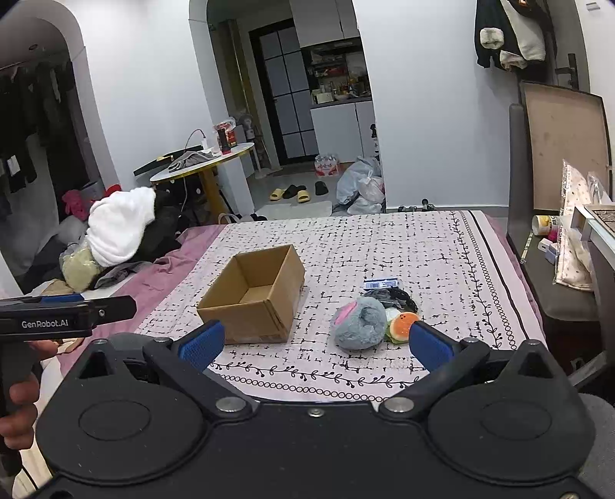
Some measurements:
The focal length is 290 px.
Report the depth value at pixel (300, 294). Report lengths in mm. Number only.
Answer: 626
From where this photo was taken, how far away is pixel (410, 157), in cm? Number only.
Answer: 162.7
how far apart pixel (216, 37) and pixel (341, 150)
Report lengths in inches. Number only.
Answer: 86.2
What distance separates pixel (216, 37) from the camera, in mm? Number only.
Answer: 2622
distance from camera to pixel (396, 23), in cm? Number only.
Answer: 117.6
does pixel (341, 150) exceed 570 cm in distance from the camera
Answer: no
